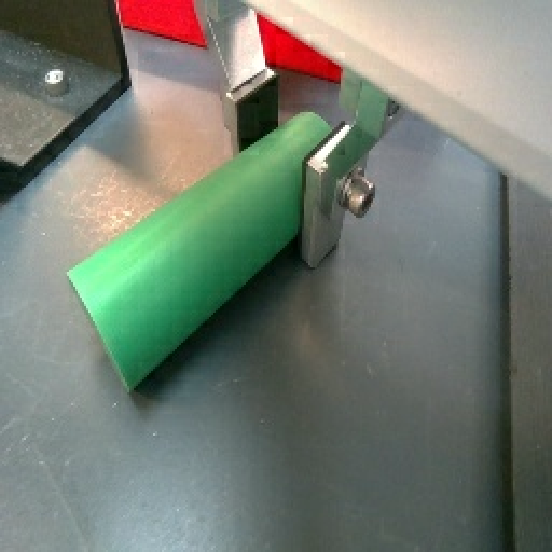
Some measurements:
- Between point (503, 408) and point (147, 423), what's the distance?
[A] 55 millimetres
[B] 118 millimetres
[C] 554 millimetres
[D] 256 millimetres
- B
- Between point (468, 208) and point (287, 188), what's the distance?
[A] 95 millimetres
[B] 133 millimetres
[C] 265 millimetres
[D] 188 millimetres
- A
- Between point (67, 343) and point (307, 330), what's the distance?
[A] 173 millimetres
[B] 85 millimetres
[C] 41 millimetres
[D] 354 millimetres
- B
